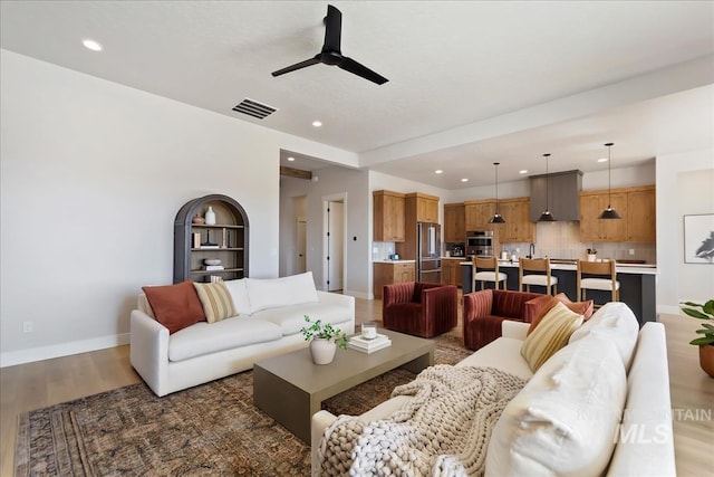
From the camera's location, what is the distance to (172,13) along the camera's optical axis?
105 inches

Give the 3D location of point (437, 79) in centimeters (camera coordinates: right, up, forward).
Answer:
(94, 185, 370)

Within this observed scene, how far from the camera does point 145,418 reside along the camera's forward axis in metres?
2.26

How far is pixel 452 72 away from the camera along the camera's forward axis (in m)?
3.52

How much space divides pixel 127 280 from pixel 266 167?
259 cm

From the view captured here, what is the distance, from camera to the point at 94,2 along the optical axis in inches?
101

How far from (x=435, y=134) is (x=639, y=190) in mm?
4543

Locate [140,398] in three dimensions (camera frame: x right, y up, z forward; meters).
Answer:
(-1.74, -1.28, 2.54)

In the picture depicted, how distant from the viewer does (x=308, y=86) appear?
386 cm

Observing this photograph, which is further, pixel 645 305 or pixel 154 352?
pixel 645 305

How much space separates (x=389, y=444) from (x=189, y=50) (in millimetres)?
3787

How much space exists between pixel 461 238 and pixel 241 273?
6402mm

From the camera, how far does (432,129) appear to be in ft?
17.3

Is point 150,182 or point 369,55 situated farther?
point 150,182

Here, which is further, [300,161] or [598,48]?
[300,161]

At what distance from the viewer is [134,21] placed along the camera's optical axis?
2.78 meters

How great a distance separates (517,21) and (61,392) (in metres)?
4.98

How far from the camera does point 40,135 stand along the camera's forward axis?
3455mm

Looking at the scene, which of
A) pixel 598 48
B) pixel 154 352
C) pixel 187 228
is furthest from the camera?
pixel 187 228

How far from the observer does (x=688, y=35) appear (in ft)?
9.36

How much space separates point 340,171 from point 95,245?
4.95m

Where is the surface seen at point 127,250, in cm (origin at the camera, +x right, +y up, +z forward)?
(-289, -15, 399)

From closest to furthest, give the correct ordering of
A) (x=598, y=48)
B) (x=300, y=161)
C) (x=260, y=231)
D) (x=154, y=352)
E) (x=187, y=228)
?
(x=154, y=352)
(x=598, y=48)
(x=187, y=228)
(x=260, y=231)
(x=300, y=161)
